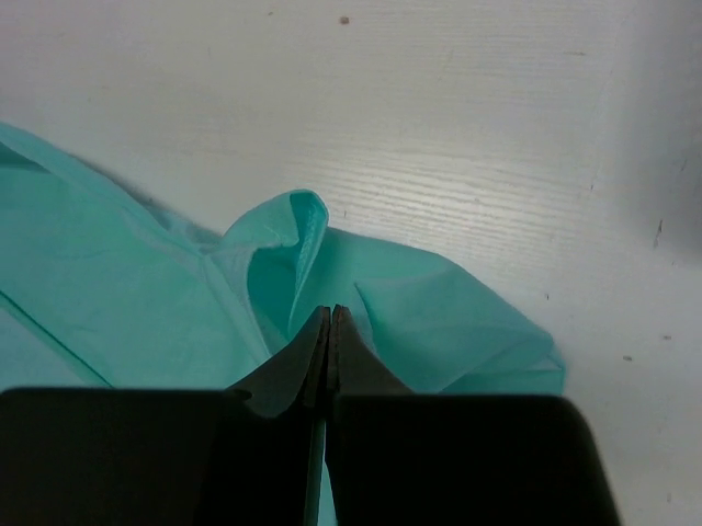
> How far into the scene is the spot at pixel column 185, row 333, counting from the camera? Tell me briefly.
That's 28.4 centimetres.
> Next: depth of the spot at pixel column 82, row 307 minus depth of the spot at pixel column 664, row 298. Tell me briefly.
Roughly 8.8 centimetres farther from the camera.
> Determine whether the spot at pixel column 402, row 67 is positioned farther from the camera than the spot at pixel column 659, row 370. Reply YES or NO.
YES
